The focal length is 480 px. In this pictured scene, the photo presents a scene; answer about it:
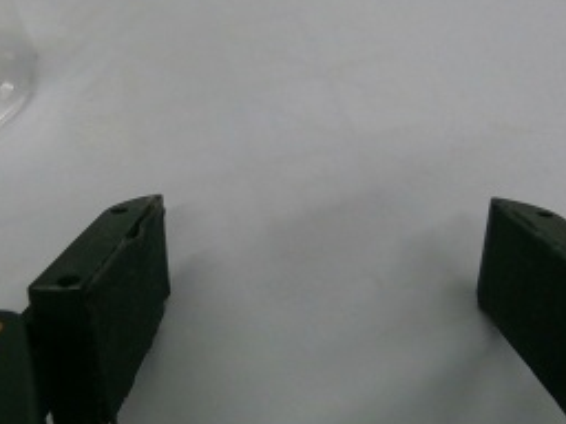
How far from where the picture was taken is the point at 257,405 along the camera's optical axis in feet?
0.323

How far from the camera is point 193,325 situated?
106 mm

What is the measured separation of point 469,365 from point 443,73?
0.083 meters

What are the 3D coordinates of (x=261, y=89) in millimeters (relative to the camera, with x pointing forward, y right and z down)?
(136, -6, -35)

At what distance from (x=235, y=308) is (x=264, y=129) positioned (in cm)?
5.0

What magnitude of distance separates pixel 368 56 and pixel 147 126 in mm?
68

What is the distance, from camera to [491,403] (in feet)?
0.325

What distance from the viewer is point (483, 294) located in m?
0.106

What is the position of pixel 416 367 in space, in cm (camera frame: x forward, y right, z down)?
(10.2, 2.8, 3.3)

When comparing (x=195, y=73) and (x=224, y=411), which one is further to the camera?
(x=195, y=73)

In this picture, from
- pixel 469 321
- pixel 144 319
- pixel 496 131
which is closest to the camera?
pixel 144 319

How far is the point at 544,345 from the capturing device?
7.5 cm

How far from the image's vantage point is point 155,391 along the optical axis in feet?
0.326

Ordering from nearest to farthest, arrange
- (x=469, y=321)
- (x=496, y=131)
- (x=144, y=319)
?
(x=144, y=319) → (x=469, y=321) → (x=496, y=131)

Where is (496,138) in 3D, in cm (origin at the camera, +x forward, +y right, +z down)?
(13.0, 5.8, -2.0)

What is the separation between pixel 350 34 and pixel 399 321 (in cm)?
8.9

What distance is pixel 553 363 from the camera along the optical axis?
0.073 m

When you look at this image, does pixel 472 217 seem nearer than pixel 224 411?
No

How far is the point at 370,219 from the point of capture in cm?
11.8

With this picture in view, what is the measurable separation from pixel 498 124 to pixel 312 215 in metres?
0.059

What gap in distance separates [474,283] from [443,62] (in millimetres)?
69

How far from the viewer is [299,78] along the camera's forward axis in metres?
0.139
